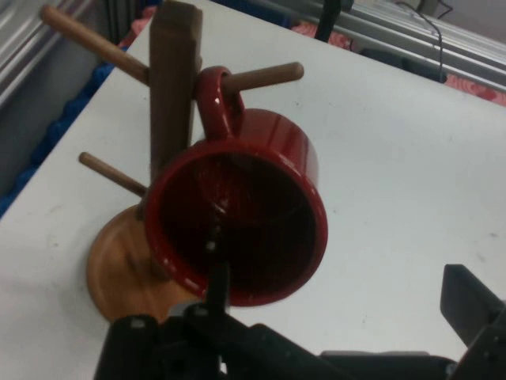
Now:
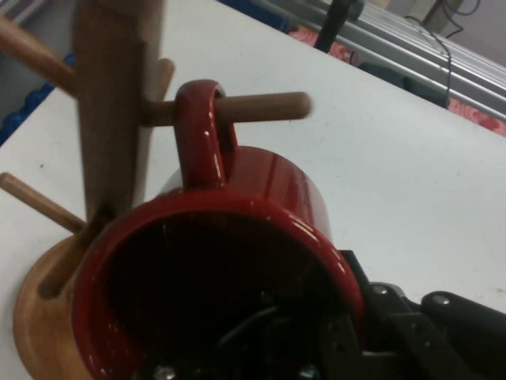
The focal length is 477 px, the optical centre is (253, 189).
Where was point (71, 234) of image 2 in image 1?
[123, 211]
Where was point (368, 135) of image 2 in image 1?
[367, 111]
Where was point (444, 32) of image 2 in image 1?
[436, 13]
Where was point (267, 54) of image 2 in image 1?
[273, 48]
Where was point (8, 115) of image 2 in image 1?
[50, 123]
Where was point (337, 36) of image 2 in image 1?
[335, 26]
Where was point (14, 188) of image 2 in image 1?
[92, 162]
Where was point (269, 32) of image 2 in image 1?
[273, 29]
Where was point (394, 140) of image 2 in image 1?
[391, 113]
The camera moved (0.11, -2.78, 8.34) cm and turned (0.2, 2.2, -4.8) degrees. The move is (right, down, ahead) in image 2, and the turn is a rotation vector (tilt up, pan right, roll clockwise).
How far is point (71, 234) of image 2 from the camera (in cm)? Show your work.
Match in image 1: (123, 211)
Lens distortion: small
Without the rotation = (123, 211) rotated by (-0.2, -2.2, 4.8) degrees = (102, 201)
Shift in y = 201 - 234 = -33 px
Pixels from centre = 201 - 189 = 12 px
Depth = (focal length * move down - pixels from centre * move ahead) / shift = (477 * (-2.78) - 12 * 8.34) / (-33) = (-1326.06 - 100.08) / (-33) = -1426.14 / (-33) = 43.2 cm
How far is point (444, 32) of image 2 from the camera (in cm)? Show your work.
Match in image 1: (436, 13)
Lens distortion: small
Without the rotation = (436, 13) rotated by (-0.2, -2.2, 4.8) degrees = (429, 32)
Shift in x = 429 - 444 = -15 px
Pixels from centre = 429 - 253 = 176 px
Depth = (focal length * move right - pixels from centre * move ahead) / shift = (477 * 0.11 - 176 * 8.34) / (-15) = (52.47 - 1467.84) / (-15) = -1415.37 / (-15) = 94.4 cm
